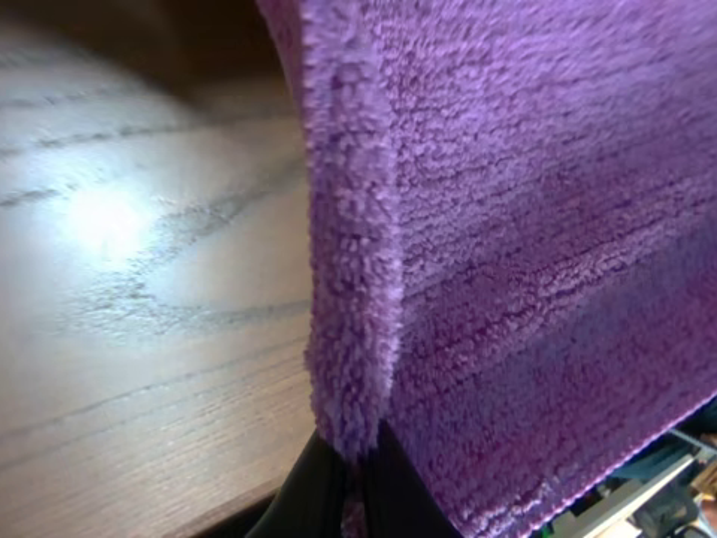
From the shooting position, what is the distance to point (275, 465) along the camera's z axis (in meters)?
0.23

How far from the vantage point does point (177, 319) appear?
0.14m

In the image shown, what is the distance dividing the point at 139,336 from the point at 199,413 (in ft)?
0.17

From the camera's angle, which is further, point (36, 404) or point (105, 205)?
point (36, 404)

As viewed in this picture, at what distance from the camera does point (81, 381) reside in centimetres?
14.0

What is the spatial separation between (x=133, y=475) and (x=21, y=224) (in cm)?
11.9

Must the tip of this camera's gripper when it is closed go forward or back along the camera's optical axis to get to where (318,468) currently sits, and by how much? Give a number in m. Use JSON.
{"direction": "back", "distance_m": 0.023}

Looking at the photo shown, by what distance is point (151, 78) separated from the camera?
0.324 feet

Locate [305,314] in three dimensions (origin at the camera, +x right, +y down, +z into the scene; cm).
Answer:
(-1.9, 1.6, 17.3)

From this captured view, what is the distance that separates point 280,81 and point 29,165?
57mm

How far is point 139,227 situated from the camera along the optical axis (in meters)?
0.12

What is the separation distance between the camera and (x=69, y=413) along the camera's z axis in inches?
5.71

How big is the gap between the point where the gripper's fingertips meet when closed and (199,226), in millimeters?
68

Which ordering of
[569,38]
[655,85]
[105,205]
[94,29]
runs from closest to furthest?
[94,29] < [105,205] < [569,38] < [655,85]

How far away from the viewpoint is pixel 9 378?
0.414 ft

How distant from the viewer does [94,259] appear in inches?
4.63

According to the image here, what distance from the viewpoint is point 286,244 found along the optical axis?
0.483 ft

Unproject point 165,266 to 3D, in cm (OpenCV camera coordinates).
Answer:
(-5.2, -0.1, 13.0)

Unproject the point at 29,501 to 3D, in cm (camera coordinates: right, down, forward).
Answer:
(-11.3, 7.9, 16.0)

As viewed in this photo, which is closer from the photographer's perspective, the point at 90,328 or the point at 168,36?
the point at 168,36

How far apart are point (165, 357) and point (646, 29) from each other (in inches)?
7.09

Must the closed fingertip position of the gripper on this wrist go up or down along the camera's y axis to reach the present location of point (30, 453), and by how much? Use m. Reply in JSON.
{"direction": "down", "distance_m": 0.024}

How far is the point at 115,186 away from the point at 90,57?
0.094ft

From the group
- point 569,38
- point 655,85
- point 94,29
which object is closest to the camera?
point 94,29

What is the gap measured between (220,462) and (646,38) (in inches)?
8.73

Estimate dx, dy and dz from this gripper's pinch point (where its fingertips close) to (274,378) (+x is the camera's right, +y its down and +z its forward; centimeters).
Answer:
(-2.9, 0.9, 9.3)
